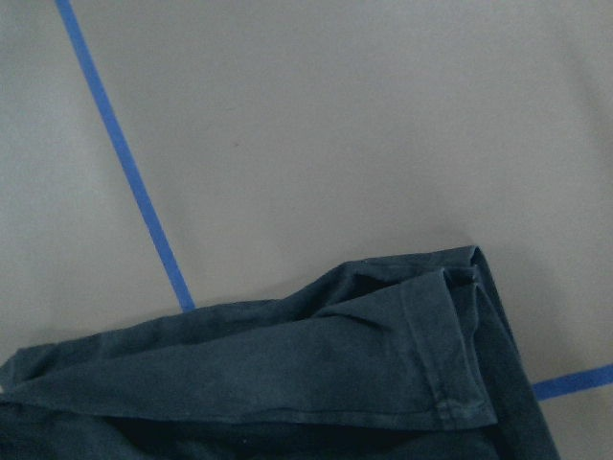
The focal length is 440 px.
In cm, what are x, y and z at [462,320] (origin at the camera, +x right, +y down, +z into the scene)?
(7.5, 4.5, 21.6)

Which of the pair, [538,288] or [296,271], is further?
[296,271]

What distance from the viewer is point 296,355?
0.238 m

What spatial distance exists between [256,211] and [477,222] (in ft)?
0.399

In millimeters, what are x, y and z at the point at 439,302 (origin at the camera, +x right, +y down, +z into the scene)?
(63, 35, 213)

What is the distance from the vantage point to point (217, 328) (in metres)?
0.263

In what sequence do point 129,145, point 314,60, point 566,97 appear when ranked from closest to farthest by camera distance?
point 566,97 < point 314,60 < point 129,145

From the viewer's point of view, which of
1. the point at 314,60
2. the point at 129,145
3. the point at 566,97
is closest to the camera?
the point at 566,97

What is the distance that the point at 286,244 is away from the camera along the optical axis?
0.255 m

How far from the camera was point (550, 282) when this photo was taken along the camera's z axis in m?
0.222

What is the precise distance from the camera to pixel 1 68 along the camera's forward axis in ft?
0.980

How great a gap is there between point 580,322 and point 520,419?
5.7 cm

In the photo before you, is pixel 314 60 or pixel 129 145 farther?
pixel 129 145

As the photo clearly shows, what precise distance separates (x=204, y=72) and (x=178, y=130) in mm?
38

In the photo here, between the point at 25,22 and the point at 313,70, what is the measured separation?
20.1 centimetres

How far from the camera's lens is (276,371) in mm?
241

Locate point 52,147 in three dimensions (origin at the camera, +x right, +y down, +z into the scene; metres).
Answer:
(-0.170, -0.054, 0.295)

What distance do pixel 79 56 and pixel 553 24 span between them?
0.896 feet

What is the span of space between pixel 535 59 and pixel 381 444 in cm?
21.0

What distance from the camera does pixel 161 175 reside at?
0.275m

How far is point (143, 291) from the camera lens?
0.286 metres

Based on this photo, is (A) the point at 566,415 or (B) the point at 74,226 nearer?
(A) the point at 566,415

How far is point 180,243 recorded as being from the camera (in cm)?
27.5
